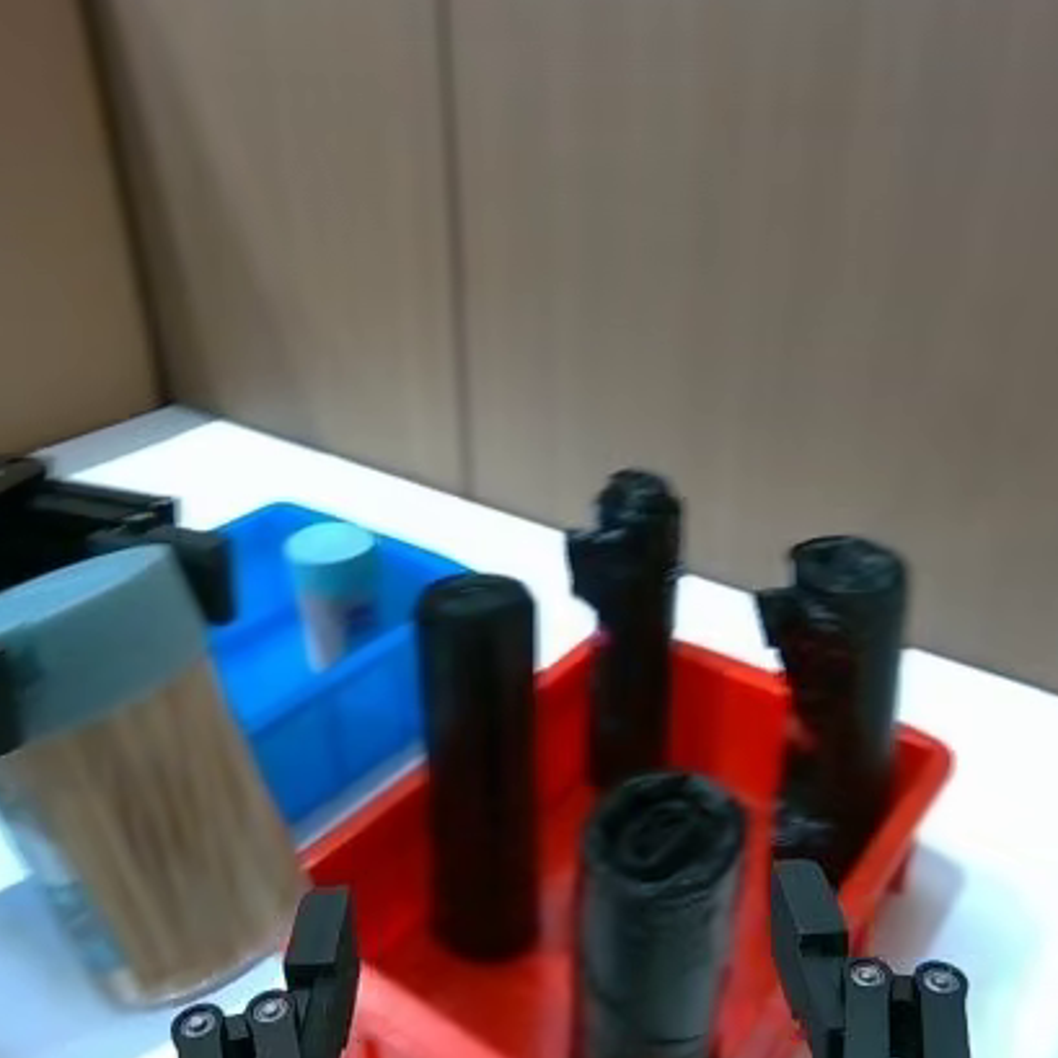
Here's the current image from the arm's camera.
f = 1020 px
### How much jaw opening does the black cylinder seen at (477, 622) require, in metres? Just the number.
0.038

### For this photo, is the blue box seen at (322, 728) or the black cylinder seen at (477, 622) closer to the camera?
black cylinder

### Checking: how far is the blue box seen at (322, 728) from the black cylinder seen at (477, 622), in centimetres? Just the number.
16.4

